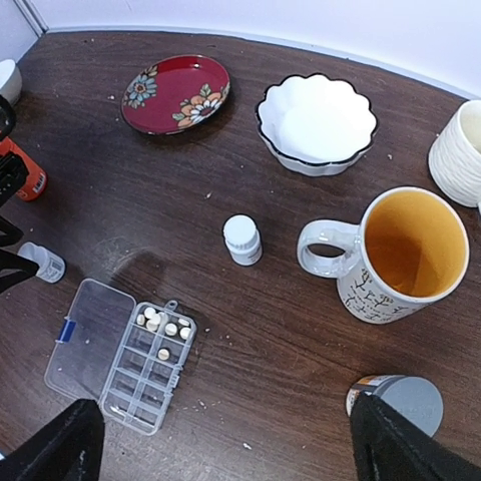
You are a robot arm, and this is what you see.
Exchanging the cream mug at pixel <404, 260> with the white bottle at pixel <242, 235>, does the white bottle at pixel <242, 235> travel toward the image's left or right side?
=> Right.
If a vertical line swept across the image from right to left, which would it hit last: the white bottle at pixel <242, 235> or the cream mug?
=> The white bottle.
